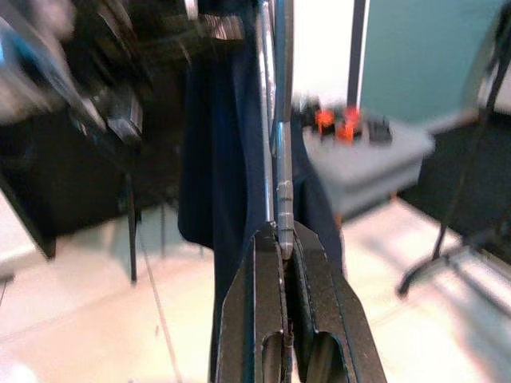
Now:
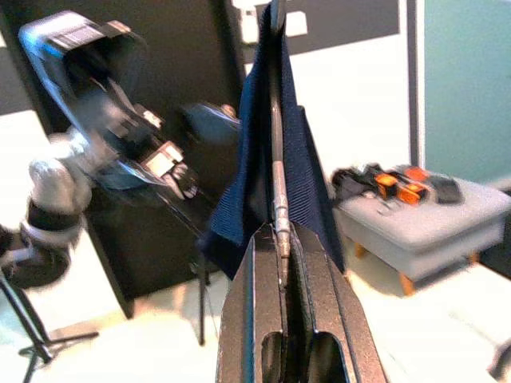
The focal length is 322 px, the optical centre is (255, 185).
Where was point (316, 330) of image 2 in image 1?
on the gripper
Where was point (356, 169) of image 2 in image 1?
[298, 106]
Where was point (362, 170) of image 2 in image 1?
[303, 107]
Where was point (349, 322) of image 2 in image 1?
on the gripper
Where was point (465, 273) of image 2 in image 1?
[385, 210]
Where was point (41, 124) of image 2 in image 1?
out of view
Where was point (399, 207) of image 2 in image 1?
[335, 146]
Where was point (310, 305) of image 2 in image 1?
on the gripper
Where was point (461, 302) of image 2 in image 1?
[379, 235]
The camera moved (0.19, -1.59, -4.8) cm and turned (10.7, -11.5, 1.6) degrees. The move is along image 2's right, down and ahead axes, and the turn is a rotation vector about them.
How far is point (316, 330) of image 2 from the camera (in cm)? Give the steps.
In image 1: it moves with the camera, so can't triangulate
Estimated depth ≈ 6.3 cm
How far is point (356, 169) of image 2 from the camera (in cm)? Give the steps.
In image 1: (298, 106)
Lens distortion: small
Without the rotation = (298, 106) rotated by (-10.7, 11.5, -1.6) degrees = (363, 164)
Disparity in x = 363 − 356 = 7 px, too small to triangulate
Estimated depth ≈ 130.9 cm
